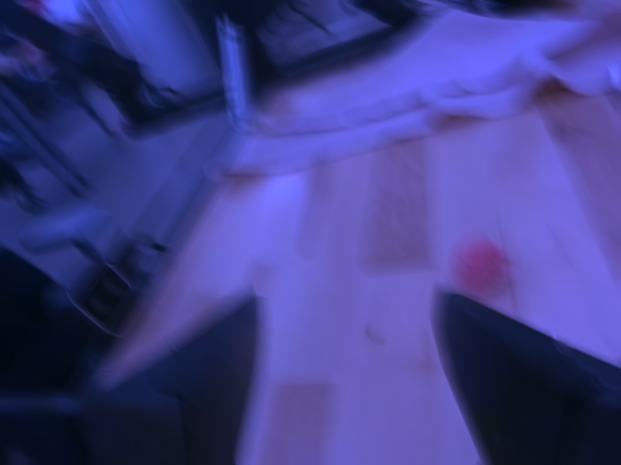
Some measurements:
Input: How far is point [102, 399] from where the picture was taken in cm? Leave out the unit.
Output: 4.0
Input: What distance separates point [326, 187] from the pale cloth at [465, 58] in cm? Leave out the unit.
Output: 21.5
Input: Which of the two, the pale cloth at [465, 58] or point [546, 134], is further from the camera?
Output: pale cloth at [465, 58]
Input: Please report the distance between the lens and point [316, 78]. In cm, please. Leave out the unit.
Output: 59.0
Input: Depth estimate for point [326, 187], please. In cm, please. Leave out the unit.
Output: 36.6
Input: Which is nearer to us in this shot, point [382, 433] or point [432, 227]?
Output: point [382, 433]
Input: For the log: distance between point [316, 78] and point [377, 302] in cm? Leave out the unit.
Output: 42.8
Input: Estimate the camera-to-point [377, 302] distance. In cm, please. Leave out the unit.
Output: 25.0
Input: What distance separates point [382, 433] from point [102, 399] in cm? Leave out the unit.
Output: 17.9
